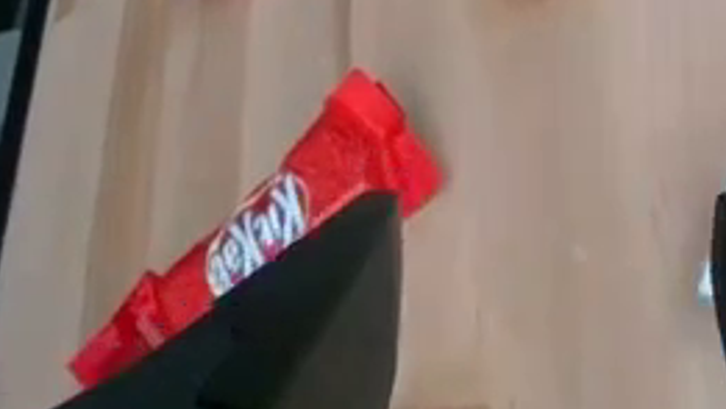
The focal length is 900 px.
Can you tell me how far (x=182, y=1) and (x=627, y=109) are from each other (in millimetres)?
197

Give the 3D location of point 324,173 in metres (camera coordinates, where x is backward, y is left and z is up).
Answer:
(-0.231, 0.009, 0.008)

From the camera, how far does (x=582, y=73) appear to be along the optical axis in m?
0.202

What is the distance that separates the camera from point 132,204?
32.2 centimetres

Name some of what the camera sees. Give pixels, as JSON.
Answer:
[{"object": "red bar", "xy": [248, 249]}]

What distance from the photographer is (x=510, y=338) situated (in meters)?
0.199

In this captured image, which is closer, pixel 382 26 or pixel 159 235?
pixel 382 26

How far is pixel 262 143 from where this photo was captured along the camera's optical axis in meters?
0.280

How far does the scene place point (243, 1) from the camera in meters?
0.308

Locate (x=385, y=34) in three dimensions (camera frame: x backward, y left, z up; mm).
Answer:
(-253, -7, 48)

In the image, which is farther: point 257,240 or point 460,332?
point 257,240

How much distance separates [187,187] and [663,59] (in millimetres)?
166

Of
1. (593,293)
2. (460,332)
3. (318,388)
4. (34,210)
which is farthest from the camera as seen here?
(34,210)

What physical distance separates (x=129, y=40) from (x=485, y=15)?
176 millimetres

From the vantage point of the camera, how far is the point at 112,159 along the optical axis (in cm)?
33.8

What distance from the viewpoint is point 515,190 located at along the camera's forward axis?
20.8 cm

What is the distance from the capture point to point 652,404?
0.173m
